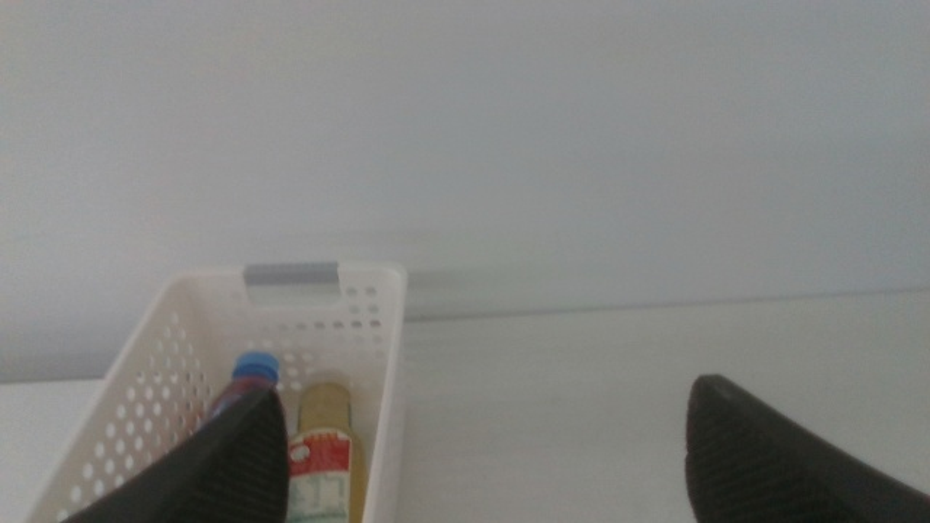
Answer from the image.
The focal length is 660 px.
Input: teleop check: sideways distance from claw to the bottle @ (324, 449)? I need it in centimeters. Roughly is fine. Say it as you would aloud.
Output: Left: ten centimetres
Input: Along the gripper's pointing direction, how far is the fingertip plane from the bottle @ (324, 449)? I need it in centimeters. Roughly is fine. Say it as you would aloud.
Output: Twenty-nine centimetres
Input: Do the fingers need to come up or go down in the wrist cam's view to aim at the bottle @ (324, 449)?
Output: Down
